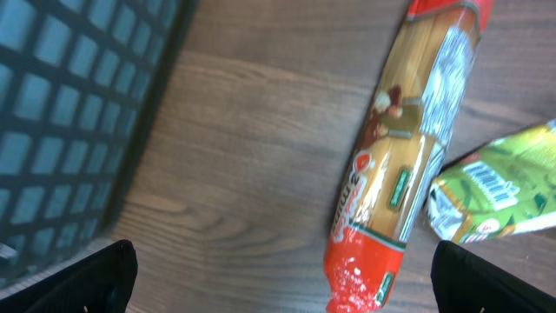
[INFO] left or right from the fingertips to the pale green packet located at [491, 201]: Right
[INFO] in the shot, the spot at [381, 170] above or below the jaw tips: Above
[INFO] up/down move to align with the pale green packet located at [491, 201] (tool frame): Down by 0.040 m
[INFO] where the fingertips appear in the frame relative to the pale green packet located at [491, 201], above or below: Below
